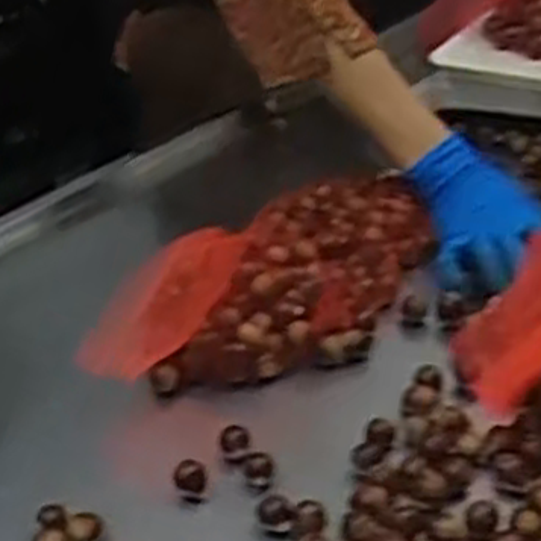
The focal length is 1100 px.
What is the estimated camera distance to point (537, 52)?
117.9 centimetres

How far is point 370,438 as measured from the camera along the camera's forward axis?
0.76m

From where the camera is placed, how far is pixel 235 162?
122.6 centimetres

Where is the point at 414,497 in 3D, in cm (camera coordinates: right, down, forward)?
(9.2, 14.6, 70.7)

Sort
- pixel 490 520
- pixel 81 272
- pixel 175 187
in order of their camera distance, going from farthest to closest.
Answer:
pixel 175 187, pixel 81 272, pixel 490 520

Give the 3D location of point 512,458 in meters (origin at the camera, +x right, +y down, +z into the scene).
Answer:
(0.160, 0.124, 0.727)

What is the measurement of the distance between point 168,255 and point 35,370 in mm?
142

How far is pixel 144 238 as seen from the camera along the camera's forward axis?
121.2cm

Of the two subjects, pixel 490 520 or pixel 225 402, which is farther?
pixel 225 402

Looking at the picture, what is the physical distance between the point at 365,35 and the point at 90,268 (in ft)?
1.25

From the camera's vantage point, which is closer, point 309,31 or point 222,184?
point 309,31

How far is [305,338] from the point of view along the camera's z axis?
839 millimetres

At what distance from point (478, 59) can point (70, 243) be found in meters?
0.45

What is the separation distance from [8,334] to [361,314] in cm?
38.4

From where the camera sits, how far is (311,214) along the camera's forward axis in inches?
38.98

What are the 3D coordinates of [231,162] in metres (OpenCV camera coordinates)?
(-0.044, -0.119, 1.225)

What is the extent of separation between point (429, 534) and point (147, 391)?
9.77 inches

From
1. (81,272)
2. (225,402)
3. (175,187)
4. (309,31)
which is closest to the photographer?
(225,402)

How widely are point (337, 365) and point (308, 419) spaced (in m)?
0.05

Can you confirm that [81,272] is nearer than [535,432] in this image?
No

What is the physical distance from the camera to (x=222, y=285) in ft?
2.75

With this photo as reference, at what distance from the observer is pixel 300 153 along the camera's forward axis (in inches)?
47.11

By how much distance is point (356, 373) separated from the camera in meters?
0.85
